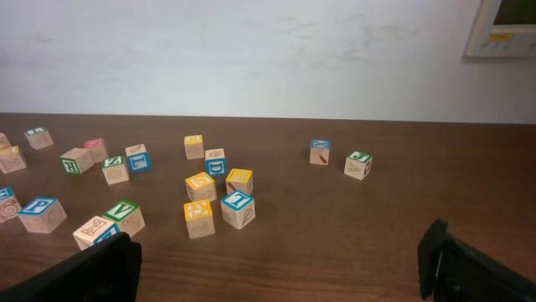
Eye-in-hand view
<question>What distance separates the cube at (239, 202) from the camera? Measure in cm.</question>
<answer>32.6</answer>
<question>From this photo, how wide is the cube at (239, 202)? Measure in cm.</question>
<answer>3.8</answer>
